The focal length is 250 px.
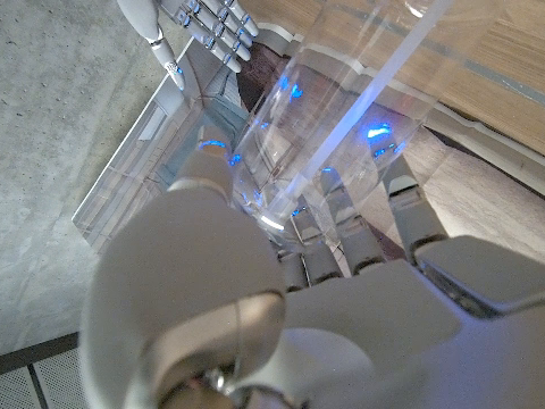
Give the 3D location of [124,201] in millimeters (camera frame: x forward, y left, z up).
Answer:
(923, 521, 7)

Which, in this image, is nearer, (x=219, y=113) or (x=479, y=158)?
(x=479, y=158)

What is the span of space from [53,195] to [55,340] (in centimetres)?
81.0

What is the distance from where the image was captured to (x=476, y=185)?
357 mm

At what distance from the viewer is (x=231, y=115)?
2.482 ft

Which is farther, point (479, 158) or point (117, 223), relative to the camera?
point (117, 223)

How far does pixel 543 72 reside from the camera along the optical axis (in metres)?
0.241

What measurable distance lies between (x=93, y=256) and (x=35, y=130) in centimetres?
56.2

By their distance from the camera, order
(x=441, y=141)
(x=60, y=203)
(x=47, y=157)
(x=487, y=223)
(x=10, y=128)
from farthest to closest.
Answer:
(x=60, y=203)
(x=47, y=157)
(x=10, y=128)
(x=441, y=141)
(x=487, y=223)

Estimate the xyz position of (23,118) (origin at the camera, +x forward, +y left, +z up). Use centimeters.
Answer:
(71.8, 65.9, 20.7)

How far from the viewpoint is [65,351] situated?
1.240 metres

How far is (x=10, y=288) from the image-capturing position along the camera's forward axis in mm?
963

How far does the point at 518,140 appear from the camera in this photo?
355 mm

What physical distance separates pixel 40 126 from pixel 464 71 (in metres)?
0.995

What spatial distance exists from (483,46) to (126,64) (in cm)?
88.5

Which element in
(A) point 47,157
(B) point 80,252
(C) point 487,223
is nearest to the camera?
(C) point 487,223

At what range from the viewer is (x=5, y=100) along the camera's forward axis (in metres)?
0.677

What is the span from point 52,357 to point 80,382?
17.1cm

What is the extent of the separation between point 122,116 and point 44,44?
0.239 meters

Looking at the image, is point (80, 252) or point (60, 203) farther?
point (80, 252)

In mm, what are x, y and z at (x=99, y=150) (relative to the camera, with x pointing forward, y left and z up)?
(893, 581, 165)

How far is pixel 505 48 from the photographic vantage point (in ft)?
0.825

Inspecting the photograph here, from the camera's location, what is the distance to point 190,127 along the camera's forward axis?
2.785 feet
